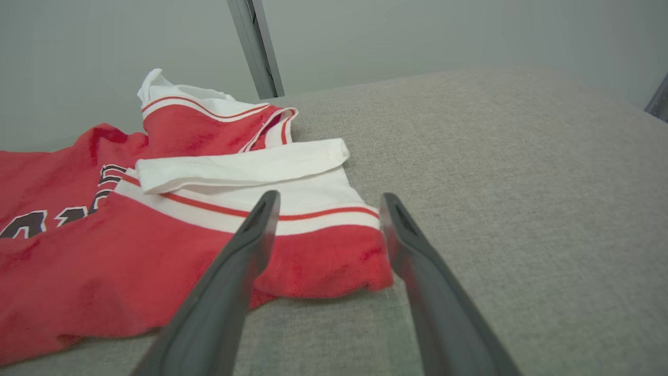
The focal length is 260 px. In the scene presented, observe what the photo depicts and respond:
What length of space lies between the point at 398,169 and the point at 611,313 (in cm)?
12.7

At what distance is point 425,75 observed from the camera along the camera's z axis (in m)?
0.318

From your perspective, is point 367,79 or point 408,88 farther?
point 367,79

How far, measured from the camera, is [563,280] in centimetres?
11.6

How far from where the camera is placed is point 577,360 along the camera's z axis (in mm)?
93

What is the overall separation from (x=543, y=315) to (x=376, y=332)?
0.073 metres

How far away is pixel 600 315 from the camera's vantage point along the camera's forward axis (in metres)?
0.103

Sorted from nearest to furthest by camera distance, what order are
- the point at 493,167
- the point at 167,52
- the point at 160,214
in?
the point at 160,214
the point at 493,167
the point at 167,52

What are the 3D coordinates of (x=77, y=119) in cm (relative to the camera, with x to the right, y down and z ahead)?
(-65.5, -16.5, 62.1)

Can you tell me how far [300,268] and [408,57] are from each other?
0.585 m

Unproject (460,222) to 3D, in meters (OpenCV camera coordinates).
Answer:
(0.072, 0.021, 0.145)

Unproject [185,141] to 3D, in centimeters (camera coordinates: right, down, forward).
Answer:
(-12.9, -3.7, 22.0)

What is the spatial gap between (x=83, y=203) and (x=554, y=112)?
40.2 cm

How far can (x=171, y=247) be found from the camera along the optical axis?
0.132 m

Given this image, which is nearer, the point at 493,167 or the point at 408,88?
the point at 493,167

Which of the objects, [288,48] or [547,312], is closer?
[547,312]

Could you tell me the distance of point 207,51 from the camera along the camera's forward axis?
1.776ft

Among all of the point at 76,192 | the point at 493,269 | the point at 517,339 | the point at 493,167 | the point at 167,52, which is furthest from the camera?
the point at 167,52

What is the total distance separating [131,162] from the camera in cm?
22.2

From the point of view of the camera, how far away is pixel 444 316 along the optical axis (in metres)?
0.061

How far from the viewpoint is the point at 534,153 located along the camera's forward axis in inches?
7.13

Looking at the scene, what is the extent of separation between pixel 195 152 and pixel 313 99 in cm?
14.7

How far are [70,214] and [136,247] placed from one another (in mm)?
108
